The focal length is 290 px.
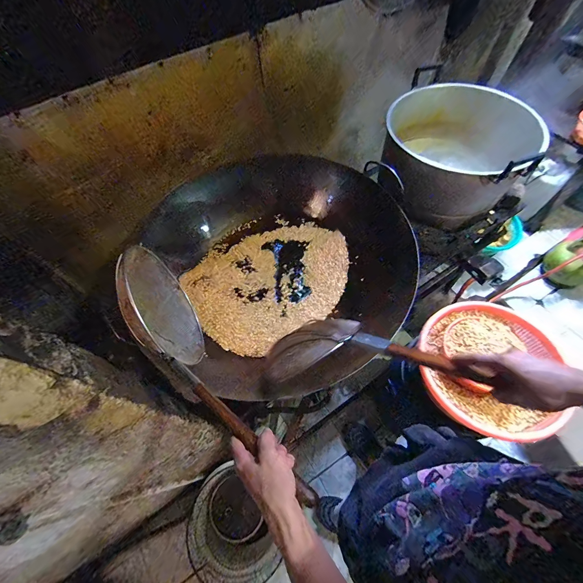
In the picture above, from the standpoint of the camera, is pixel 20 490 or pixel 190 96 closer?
pixel 20 490

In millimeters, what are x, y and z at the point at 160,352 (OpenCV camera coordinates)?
(-255, 118, 567)

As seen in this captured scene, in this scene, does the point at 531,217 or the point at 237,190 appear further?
the point at 531,217

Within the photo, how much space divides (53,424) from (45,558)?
2.658 ft

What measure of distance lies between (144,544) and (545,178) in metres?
2.858

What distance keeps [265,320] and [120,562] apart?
3.844ft

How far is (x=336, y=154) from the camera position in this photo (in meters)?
1.668

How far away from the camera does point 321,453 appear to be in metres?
1.401

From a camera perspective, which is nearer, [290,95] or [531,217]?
[290,95]

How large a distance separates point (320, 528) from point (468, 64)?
2628 millimetres

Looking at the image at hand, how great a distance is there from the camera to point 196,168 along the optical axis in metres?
1.156

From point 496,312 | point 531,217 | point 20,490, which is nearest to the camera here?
point 20,490

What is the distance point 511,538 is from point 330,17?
158.0 cm

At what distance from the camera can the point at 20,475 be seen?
1.407 ft

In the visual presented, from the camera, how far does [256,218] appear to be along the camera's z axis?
3.989ft

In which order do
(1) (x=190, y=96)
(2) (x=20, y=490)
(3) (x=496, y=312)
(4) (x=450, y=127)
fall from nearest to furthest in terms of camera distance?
1. (2) (x=20, y=490)
2. (3) (x=496, y=312)
3. (1) (x=190, y=96)
4. (4) (x=450, y=127)

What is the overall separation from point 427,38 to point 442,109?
0.275 metres

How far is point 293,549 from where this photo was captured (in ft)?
1.098

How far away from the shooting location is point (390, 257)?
1.079 metres

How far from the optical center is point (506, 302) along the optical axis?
70.99 inches

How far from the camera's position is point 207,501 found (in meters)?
1.292

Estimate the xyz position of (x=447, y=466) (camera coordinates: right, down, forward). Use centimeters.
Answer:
(22.8, 25.5, 42.5)

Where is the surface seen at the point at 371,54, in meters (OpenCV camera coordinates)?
(0.359, -1.062, 1.304)
